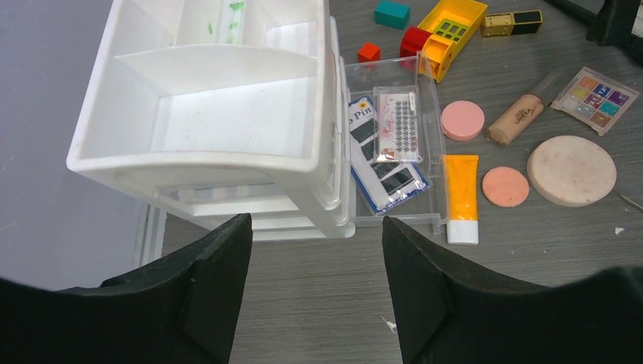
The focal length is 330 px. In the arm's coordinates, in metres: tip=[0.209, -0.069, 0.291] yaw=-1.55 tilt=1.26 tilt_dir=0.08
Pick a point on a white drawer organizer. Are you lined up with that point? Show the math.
White drawer organizer: at (211, 134)
Spot straight below the gripper: (362, 282)
Gap right in the image ≈ -0.106 m
Gap up in the image ≈ 0.102 m
Image right, in the arm's axes = (cos(yaw), sin(yaw)) = (cos(-1.55), sin(-1.55)) = (0.021, -1.000)
Image up, in the arm's axes = (-sin(yaw), cos(yaw)) = (1.000, 0.021)
Move = gap right · image right + gap up · image up = -0.106 · (0.021, -1.000) + 0.102 · (1.000, 0.021) = (0.100, 0.108) m
Target = tip + move = (0.209, -0.069) + (0.100, 0.108) = (0.309, 0.039) m
Distance to move = √(0.100² + 0.108²) = 0.147 m
Lined up (within 0.02 m)? 0.147 ≥ 0.02, so no
